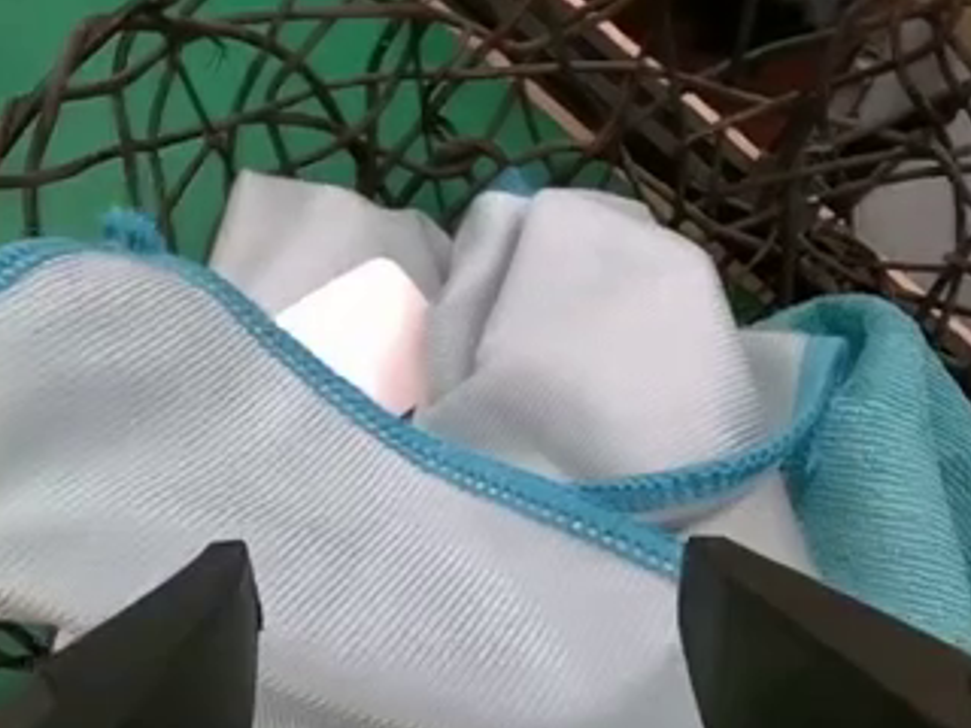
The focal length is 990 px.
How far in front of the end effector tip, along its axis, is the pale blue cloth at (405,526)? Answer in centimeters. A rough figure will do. 5 centimeters
